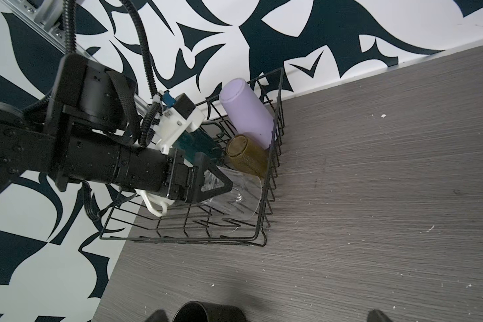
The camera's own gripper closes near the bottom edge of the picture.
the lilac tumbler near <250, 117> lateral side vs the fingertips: Left
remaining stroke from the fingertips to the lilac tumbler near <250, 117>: 38.9 cm
